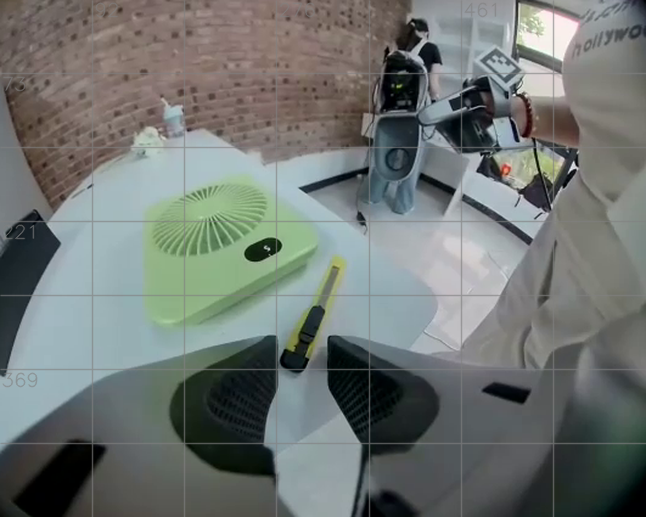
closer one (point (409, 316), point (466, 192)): Point (409, 316)
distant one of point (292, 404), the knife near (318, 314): The knife near (318, 314)
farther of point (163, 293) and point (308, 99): Point (308, 99)
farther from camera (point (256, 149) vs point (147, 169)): Point (256, 149)
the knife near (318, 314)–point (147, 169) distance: 22.3 inches
